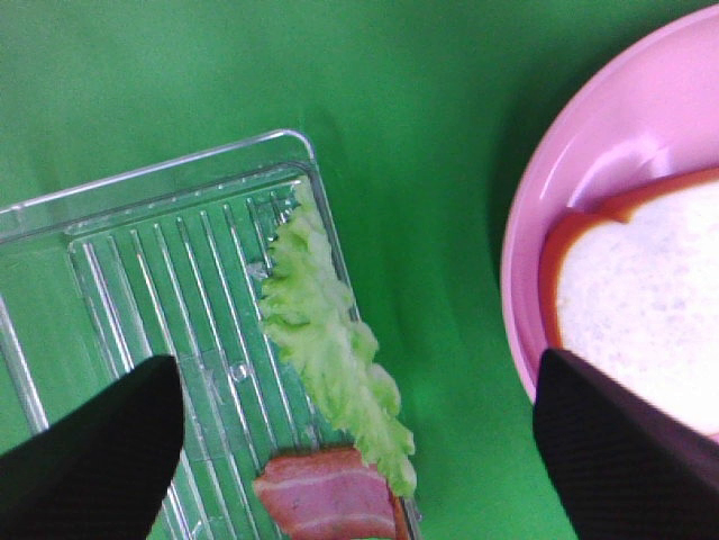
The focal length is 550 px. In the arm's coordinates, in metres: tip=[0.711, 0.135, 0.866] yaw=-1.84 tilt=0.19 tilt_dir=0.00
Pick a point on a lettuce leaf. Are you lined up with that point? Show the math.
Lettuce leaf: at (330, 348)
Going straight down, the gripper lands at: (366, 265)
Error right in the picture ≈ -0.014 m
Error up in the picture ≈ -0.031 m
Picture right, in the arm's axes = (cos(yaw), sin(yaw)) = (cos(-1.84), sin(-1.84)) = (-0.266, -0.964)
Picture up, in the arm's axes = (-sin(yaw), cos(yaw)) = (0.964, -0.266)
Move = error right × picture right + error up × picture up = -0.014 × (-0.266, -0.964) + (-0.031) × (0.964, -0.266) = (-0.026, 0.022) m
New position = tip + move = (0.711, 0.135) + (-0.026, 0.022) = (0.685, 0.157) m
Length of the move = √((-0.026)² + 0.022²) = 0.034 m
Lined up (within 0.02 m)? 0.034 ≥ 0.02, so no
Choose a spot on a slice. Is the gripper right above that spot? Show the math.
Slice: at (322, 495)
Going straight down, the gripper lands at: (366, 265)
Error right in the picture ≈ -0.018 m
Error up in the picture ≈ -0.108 m
Picture right, in the arm's axes = (cos(yaw), sin(yaw)) = (cos(-1.84), sin(-1.84)) = (-0.266, -0.964)
Picture up, in the arm's axes = (-sin(yaw), cos(yaw)) = (0.964, -0.266)
Move = error right × picture right + error up × picture up = -0.018 × (-0.266, -0.964) + (-0.108) × (0.964, -0.266) = (-0.099, 0.046) m
New position = tip + move = (0.711, 0.135) + (-0.099, 0.046) = (0.612, 0.181) m
Length of the move = √((-0.099)² + 0.046²) = 0.109 m
Lined up (within 0.02 m)? 0.109 ≥ 0.02, so no
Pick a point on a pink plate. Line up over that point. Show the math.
Pink plate: at (640, 124)
Going straight down, the gripper lands at: (366, 265)
Error right in the picture ≈ 0.110 m
Error up in the picture ≈ 0.064 m
Picture right, in the arm's axes = (cos(yaw), sin(yaw)) = (cos(-1.84), sin(-1.84)) = (-0.266, -0.964)
Picture up, in the arm's axes = (-sin(yaw), cos(yaw)) = (0.964, -0.266)
Move = error right × picture right + error up × picture up = 0.110 × (-0.266, -0.964) + 0.064 × (0.964, -0.266) = (0.032, -0.123) m
New position = tip + move = (0.711, 0.135) + (0.032, -0.123) = (0.743, 0.012) m
Length of the move = √(0.032² + (-0.123)²) = 0.127 m
Lined up before the move (within 0.02 m)? 0.127 ≥ 0.02, so no
